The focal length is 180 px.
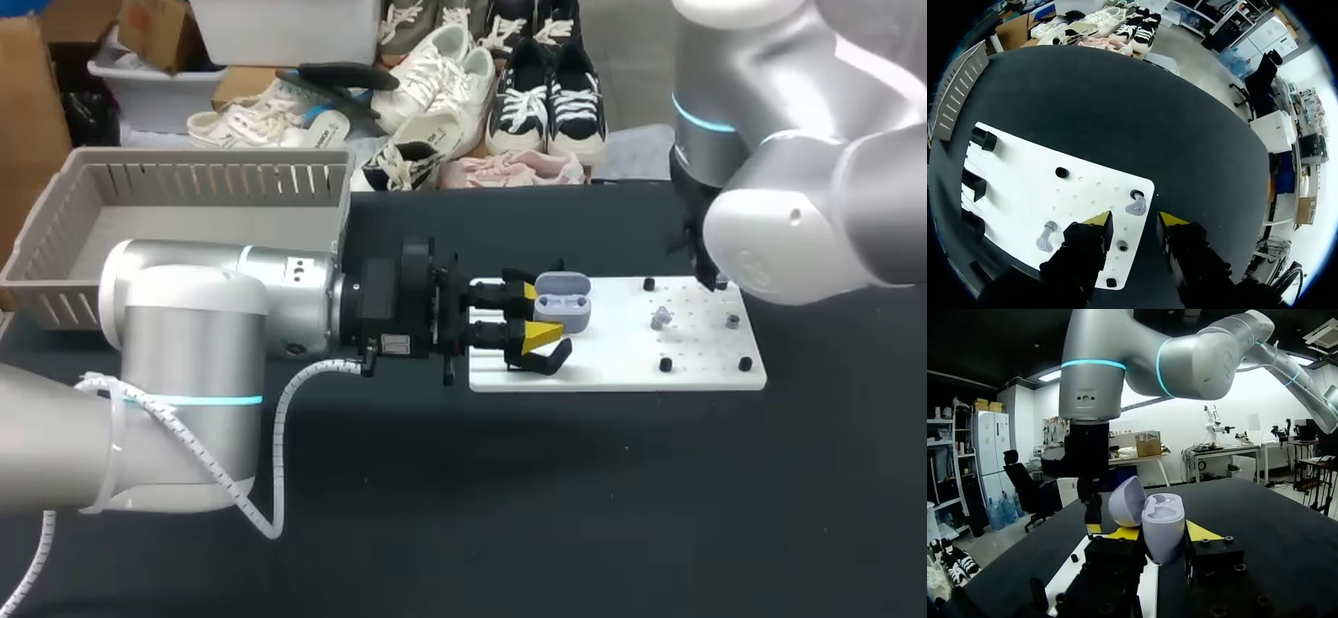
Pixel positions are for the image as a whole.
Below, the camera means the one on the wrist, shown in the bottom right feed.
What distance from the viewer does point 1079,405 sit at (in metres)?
0.211

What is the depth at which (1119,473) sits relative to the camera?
2.858 meters

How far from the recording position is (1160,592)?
0.605 ft

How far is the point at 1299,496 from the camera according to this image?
162.0cm

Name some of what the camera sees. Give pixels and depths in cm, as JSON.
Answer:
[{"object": "case", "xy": [1162, 525], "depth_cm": 9.5}]

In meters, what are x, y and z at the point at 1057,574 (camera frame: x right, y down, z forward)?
(-0.128, 0.174, 0.227)

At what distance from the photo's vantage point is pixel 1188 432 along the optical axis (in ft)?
9.636

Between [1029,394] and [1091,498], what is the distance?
424.6 centimetres

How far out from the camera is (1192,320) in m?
2.118

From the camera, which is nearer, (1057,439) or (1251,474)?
(1251,474)

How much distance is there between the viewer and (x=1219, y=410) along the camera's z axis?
2.793 meters

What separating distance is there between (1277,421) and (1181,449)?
209.3 centimetres

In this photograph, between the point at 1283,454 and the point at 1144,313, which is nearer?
the point at 1144,313

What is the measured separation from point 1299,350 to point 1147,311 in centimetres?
324.5

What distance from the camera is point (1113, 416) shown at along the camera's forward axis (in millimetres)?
236

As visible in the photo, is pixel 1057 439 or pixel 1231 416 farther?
pixel 1057 439

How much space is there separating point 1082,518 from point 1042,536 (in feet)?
0.438

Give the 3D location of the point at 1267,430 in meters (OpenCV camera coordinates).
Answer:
(2.533, -0.607, 2.619)
